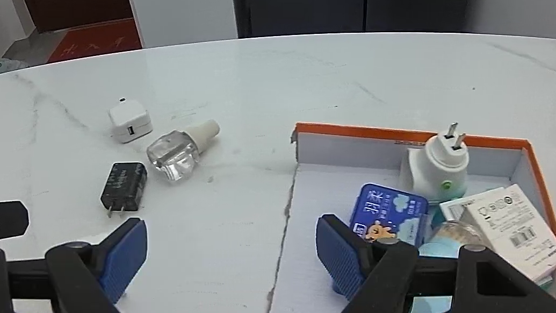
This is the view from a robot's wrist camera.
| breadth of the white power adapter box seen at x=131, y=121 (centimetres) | 4 |
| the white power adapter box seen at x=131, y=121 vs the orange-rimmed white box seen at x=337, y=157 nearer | orange-rimmed white box |
